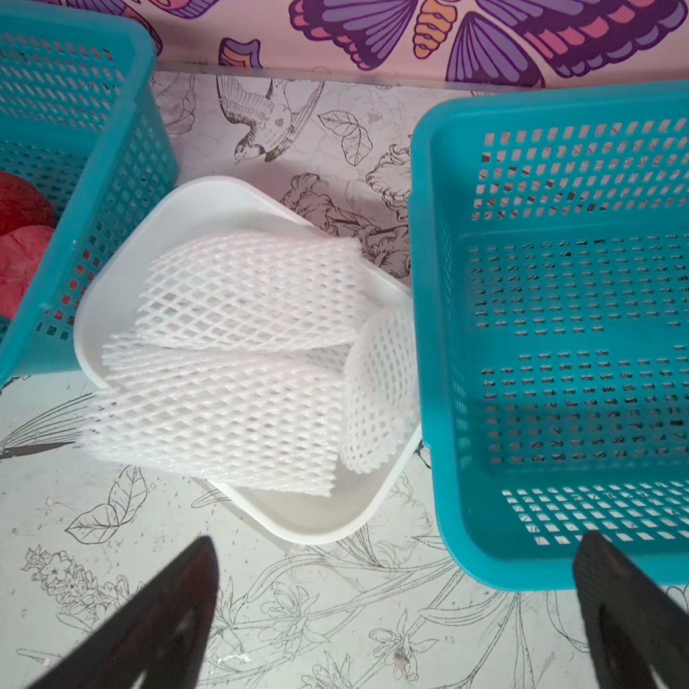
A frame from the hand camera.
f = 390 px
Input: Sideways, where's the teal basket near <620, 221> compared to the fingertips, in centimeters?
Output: 18.8 cm right
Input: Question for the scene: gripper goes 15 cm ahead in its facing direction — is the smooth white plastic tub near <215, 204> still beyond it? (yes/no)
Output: yes
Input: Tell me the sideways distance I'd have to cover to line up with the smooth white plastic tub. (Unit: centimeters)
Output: 14.1 cm left
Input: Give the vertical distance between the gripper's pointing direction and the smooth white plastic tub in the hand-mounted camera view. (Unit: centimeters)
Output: 4.0 cm up
